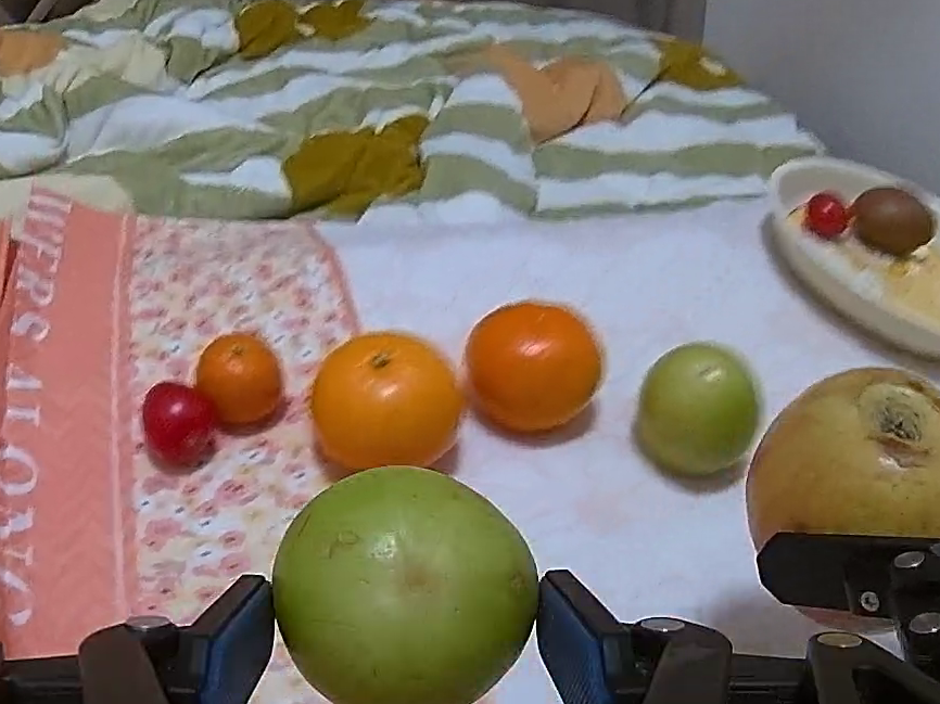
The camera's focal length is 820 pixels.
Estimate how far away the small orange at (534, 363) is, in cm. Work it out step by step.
Actual size ≈ 5.4 cm
Opposite edges: (534, 302), (534, 432)
Size in pixels = 432 - 302 = 130 px
Distance from the camera = focal length * actual size / size in pixels = 820 * 5.4 / 130 = 34.1 cm
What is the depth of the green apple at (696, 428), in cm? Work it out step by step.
Actual size ≈ 5.4 cm
Opposite edges: (689, 475), (709, 344)
Size in pixels = sqrt((709 - 689)^2 + (475 - 344)^2) = 133 px
Distance from the camera = focal length * actual size / size in pixels = 820 * 5.4 / 133 = 33.3 cm
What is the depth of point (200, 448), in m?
0.310
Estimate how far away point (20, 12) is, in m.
1.164
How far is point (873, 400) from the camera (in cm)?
18.5
